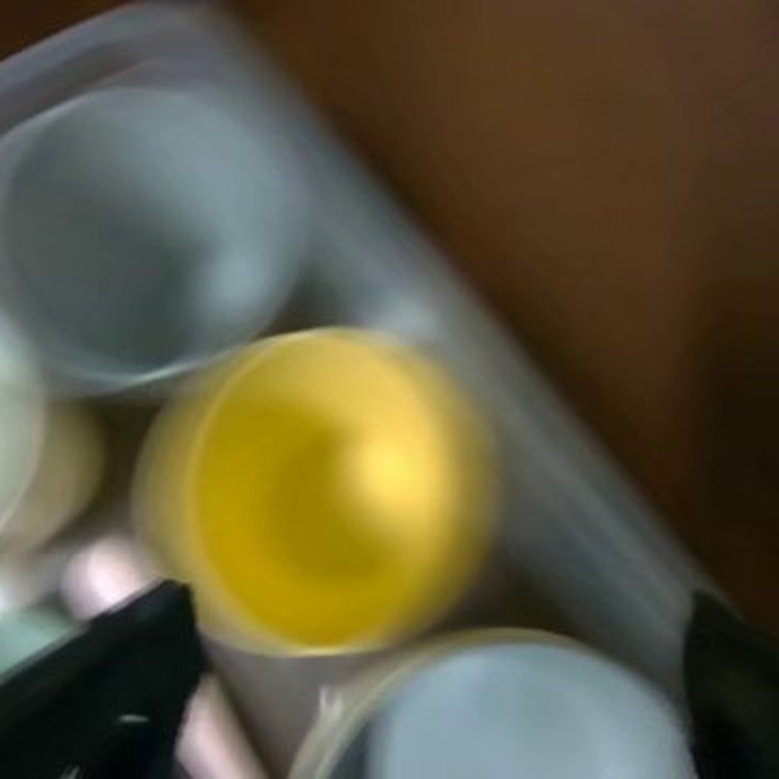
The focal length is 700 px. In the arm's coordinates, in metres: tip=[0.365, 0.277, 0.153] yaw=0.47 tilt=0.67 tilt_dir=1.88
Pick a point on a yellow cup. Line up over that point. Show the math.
Yellow cup: at (319, 485)
Where the gripper would land: (391, 605)
Offset right in the picture ≈ -0.018 m
Offset up in the picture ≈ 0.028 m
Picture right, in the arm's axes = (cos(yaw), sin(yaw)) = (cos(0.47), sin(0.47)) = (0.892, 0.453)
Picture up, in the arm's axes = (-sin(yaw), cos(yaw)) = (-0.453, 0.892)
Move = offset right · picture right + offset up · picture up = -0.018 · (0.892, 0.453) + 0.028 · (-0.453, 0.892) = (-0.029, 0.017) m
New position = tip + move = (0.365, 0.277) + (-0.029, 0.017) = (0.336, 0.294) m
Length of the move = √((-0.029)² + 0.017²) = 0.034 m
Lined up to begin with (within 0.02 m)? 0.034 ≥ 0.02, so no
